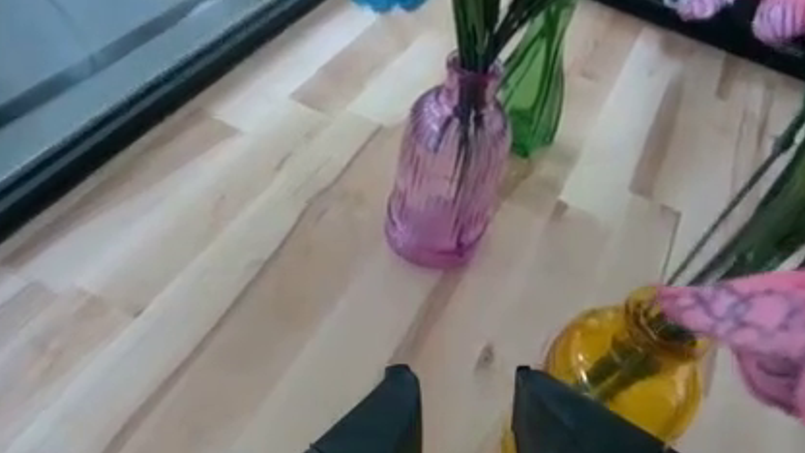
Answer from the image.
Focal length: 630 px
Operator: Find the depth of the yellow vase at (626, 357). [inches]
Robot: Approximately 9.7 in
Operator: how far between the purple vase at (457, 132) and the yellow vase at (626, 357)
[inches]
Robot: Approximately 5.9 in
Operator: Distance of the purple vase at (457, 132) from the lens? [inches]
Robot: Approximately 13.0 in
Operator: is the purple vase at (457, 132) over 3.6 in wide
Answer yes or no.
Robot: No
